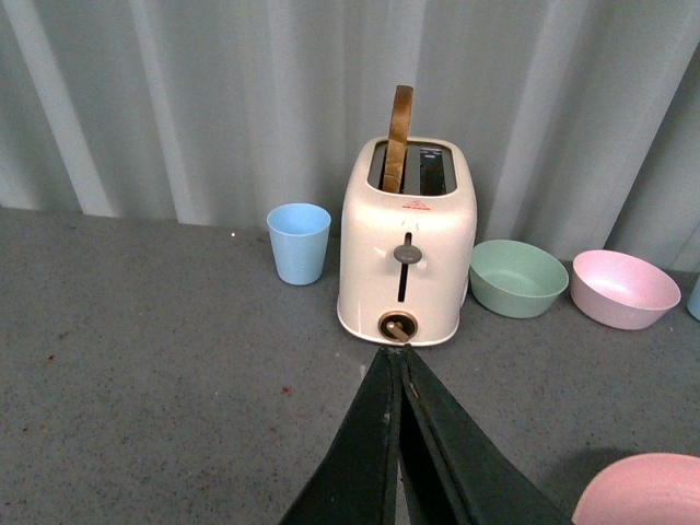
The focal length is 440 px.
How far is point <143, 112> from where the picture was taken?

About 59.6 centimetres

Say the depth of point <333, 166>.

About 61.5 centimetres

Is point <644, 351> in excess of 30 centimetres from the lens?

Yes

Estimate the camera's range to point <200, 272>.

About 57.5 centimetres

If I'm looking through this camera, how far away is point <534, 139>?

About 53.8 centimetres

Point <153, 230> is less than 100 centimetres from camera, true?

Yes

